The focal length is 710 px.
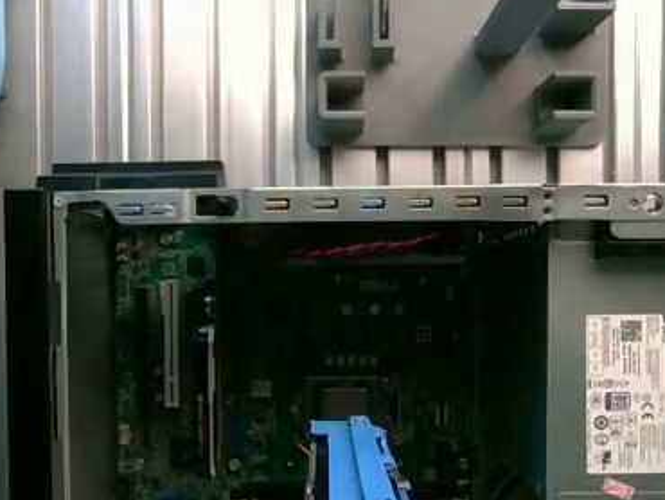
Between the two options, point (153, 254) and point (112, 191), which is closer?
point (112, 191)

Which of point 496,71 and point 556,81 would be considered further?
point 496,71

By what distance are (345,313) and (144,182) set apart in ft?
0.59

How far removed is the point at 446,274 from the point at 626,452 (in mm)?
179

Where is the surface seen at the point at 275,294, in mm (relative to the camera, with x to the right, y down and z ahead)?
(-39, 31, 483)

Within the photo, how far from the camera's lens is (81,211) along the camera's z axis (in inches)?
14.71

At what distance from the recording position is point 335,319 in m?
0.48

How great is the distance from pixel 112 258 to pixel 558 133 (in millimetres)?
315

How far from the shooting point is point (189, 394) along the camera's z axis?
0.47 meters

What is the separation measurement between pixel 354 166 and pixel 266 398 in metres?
0.17

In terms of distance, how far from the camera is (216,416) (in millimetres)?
406

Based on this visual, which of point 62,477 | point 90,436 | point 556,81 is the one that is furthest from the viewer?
point 556,81

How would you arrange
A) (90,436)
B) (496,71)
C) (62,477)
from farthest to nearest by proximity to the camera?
(496,71)
(90,436)
(62,477)

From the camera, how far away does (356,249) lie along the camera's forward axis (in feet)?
1.13

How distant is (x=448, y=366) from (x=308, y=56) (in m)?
0.23

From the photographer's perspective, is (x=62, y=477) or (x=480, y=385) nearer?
(x=62, y=477)

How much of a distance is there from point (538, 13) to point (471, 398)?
24.6 centimetres

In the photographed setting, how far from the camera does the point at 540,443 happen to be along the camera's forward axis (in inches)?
13.88

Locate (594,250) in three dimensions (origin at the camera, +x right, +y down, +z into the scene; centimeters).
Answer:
(12.6, 0.1, 34.5)

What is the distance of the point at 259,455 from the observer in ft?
1.56

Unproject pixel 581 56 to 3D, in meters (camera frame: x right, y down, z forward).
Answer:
(0.172, -0.133, 0.506)

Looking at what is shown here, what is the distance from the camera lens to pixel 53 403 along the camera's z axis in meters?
0.33

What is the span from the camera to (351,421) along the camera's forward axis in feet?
0.82
